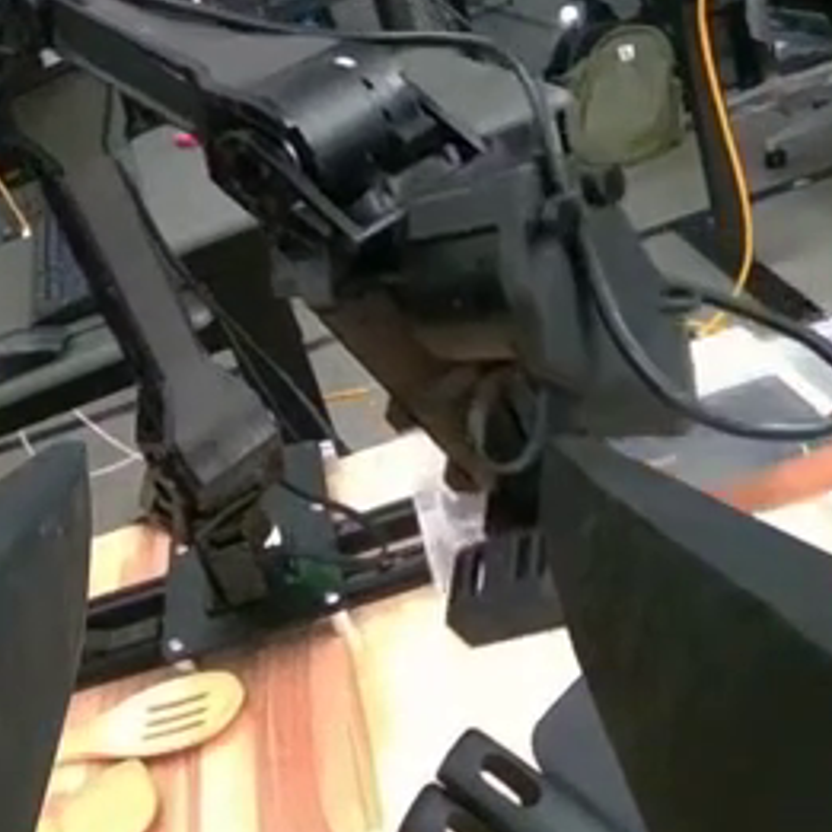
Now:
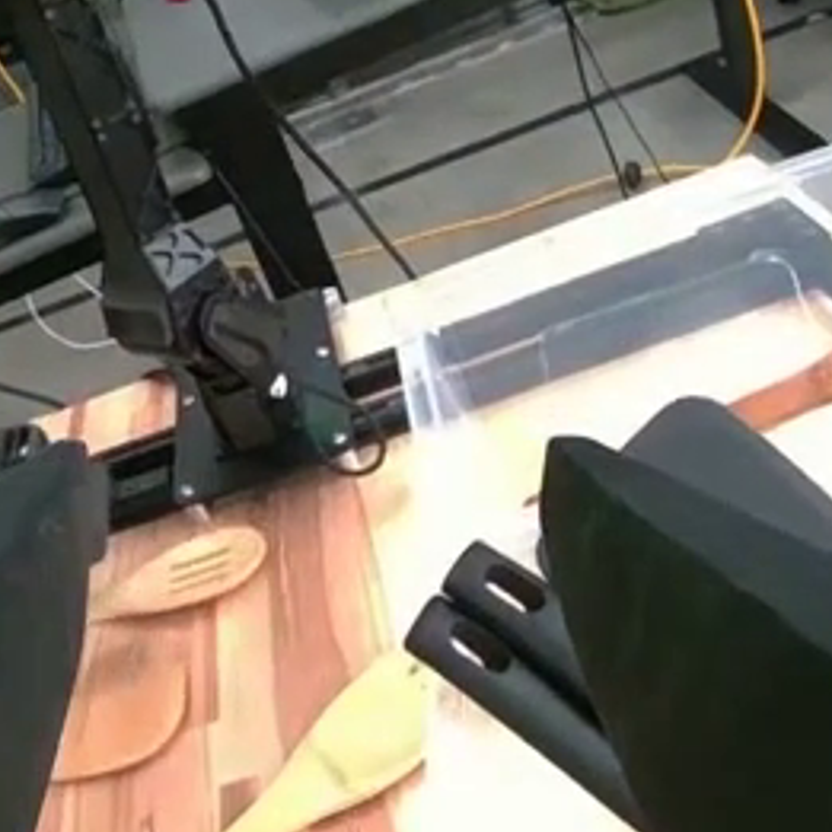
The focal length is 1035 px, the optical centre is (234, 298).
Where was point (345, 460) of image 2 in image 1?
[338, 620]
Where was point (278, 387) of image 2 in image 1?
[273, 541]
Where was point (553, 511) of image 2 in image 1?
on the gripper
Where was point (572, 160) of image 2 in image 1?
hidden
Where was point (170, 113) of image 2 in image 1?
[182, 254]
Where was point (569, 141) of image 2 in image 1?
hidden
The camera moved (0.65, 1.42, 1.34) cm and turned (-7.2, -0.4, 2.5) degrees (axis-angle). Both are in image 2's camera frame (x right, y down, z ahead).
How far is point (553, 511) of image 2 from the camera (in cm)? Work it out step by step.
Same point in image 1: it moves with the camera, so can't triangulate
Estimated depth ≈ 10.2 cm
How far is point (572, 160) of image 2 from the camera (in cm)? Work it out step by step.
Same point in image 1: hidden, so can't triangulate
Estimated depth ≈ 277.8 cm
